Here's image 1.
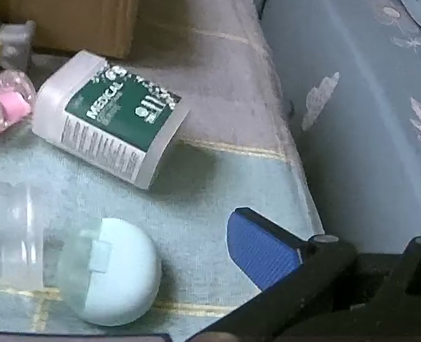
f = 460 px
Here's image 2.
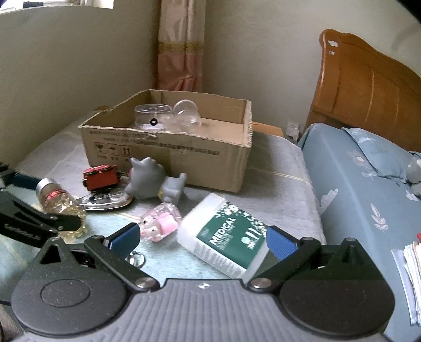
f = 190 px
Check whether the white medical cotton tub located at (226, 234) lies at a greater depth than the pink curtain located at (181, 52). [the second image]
No

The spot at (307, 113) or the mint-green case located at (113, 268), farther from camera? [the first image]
The spot at (307, 113)

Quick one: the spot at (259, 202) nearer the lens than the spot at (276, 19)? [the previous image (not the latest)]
Yes

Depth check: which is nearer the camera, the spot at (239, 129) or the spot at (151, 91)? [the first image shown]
The spot at (151, 91)

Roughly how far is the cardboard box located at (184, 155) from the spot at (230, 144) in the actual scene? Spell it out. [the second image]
Six centimetres

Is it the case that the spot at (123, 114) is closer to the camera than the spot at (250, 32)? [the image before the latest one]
Yes

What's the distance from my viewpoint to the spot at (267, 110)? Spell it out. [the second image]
One hundred twenty centimetres

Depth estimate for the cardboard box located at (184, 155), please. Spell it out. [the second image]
Twenty-five centimetres

